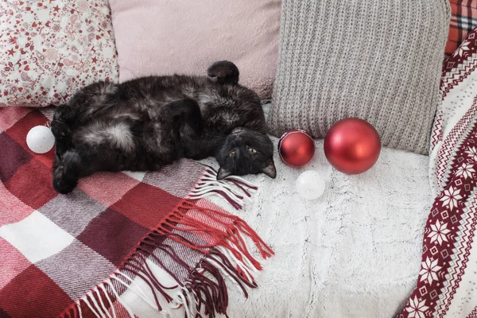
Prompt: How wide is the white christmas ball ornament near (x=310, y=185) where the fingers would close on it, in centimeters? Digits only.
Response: 5.2

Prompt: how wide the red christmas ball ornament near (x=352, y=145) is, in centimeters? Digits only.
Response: 9.9

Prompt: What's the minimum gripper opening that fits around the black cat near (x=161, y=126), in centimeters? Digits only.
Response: 17.1

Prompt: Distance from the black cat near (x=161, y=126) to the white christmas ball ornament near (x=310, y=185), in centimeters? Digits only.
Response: 31.8

